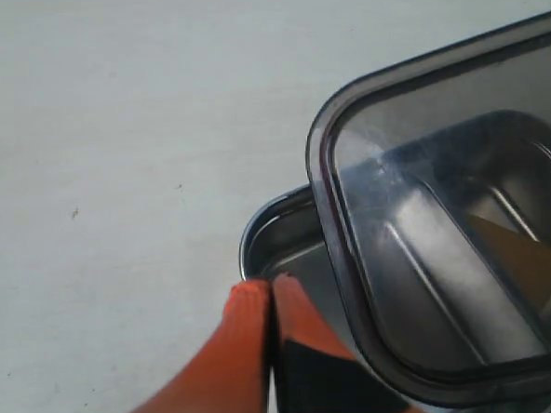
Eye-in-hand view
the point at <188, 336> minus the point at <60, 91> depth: -2.5 in
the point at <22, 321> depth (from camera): 9.8 in
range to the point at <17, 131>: 11.9 in
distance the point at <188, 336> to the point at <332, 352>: 7.5 in
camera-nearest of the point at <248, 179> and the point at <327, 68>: the point at <248, 179>
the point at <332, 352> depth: 3.2 in
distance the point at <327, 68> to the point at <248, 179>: 4.9 in
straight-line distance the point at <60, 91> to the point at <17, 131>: 1.6 in
